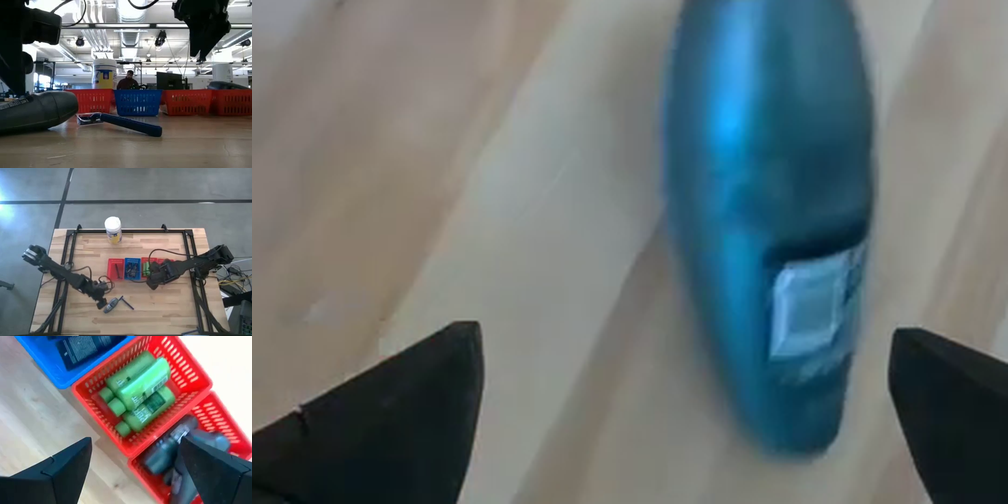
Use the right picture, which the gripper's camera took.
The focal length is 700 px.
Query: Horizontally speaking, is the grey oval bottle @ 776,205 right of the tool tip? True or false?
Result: True.
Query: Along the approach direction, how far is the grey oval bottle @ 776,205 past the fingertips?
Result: 1.5 inches.
